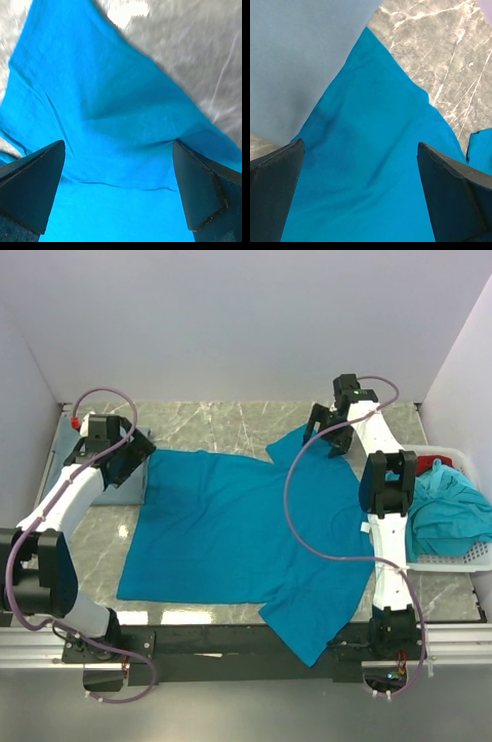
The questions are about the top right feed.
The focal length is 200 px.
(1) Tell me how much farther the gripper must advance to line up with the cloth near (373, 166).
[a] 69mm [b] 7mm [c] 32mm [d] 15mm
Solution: a
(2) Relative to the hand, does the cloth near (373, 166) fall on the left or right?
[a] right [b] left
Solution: a
